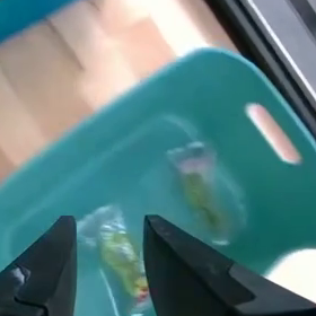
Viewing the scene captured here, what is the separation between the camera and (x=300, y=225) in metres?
0.261

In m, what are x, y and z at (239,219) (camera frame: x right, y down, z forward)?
(0.060, 0.047, 0.294)

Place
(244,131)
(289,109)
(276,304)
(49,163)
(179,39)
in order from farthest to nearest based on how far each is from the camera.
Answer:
1. (179,39)
2. (244,131)
3. (289,109)
4. (49,163)
5. (276,304)

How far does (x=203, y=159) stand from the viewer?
0.293 m

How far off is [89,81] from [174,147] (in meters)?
0.082

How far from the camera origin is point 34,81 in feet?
0.869

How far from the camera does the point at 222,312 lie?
6.4cm

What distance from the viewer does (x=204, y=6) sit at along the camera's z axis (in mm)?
334

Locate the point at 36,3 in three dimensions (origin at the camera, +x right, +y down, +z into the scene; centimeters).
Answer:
(-8.1, -10.4, 24.0)

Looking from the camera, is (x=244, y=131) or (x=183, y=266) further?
(x=244, y=131)

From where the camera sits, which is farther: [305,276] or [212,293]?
[305,276]

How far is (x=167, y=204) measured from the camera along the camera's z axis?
28.0 centimetres

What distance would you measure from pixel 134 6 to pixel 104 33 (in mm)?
37

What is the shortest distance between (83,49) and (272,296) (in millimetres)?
256

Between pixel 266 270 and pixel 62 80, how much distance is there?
19.3 cm

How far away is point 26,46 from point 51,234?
22.2cm

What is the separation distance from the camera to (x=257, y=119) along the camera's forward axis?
10.64 inches

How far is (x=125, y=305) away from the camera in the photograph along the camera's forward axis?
0.821 ft

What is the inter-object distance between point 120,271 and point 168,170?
0.083 metres

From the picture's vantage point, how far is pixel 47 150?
181 mm

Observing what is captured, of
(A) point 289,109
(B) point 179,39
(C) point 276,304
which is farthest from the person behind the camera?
(B) point 179,39

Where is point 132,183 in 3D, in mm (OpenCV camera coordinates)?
(-20, 19, 274)
